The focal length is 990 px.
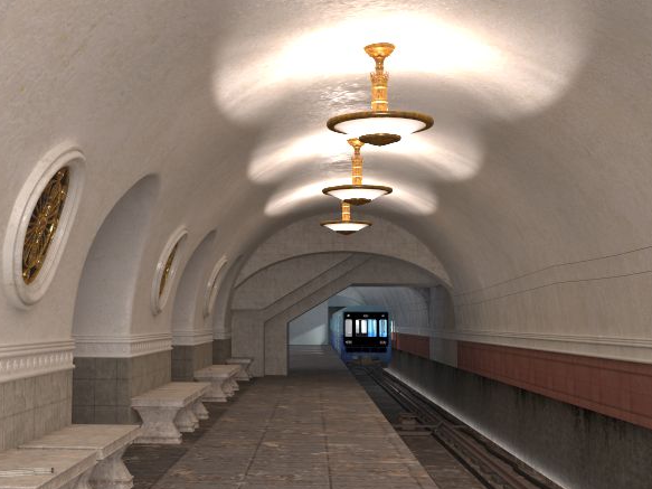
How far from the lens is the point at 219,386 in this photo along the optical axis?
56.3 feet

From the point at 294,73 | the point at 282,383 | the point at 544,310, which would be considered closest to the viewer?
the point at 294,73

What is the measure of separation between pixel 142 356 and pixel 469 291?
11.1 meters

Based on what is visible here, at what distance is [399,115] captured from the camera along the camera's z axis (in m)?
9.03

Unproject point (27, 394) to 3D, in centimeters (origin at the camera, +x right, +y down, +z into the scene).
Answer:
(-217, 109, 707)

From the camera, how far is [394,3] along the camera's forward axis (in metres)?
8.28

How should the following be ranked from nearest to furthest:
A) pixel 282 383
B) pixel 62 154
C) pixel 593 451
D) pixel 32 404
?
pixel 62 154, pixel 32 404, pixel 593 451, pixel 282 383

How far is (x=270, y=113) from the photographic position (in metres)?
11.3

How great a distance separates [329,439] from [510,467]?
616cm

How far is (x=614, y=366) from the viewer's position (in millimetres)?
11910

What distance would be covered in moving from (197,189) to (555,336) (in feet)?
19.1

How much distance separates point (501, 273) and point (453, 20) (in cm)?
960

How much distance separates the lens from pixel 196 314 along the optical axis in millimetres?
17414

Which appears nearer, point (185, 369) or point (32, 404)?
point (32, 404)

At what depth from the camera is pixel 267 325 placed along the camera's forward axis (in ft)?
85.6

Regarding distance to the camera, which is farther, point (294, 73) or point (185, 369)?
point (185, 369)

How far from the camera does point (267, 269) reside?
24653 mm

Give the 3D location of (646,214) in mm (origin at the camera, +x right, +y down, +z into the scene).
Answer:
(3081, -292, 9878)

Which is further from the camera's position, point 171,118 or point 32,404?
point 171,118

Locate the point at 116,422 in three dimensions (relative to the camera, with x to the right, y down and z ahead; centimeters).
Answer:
(-236, 201, 1104)

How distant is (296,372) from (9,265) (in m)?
21.6

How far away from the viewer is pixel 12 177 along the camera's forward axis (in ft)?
19.8

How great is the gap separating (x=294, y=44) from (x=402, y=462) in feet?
13.8
